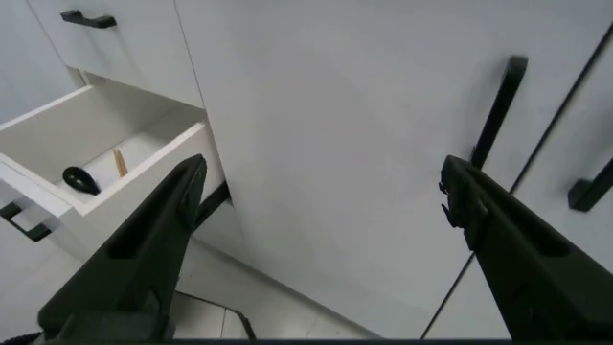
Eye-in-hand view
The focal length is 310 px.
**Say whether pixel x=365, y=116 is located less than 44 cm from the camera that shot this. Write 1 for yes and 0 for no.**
1

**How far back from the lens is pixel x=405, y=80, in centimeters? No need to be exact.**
That's 27 cm.

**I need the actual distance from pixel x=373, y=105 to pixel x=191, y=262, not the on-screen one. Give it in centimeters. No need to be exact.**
73 cm or so.

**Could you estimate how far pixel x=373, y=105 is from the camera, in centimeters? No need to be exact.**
About 31 cm.

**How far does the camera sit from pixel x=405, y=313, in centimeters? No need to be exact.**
Looks like 53 cm.

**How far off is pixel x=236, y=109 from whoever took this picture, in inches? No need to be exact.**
Pixel x=236, y=109 sits about 17 in away.

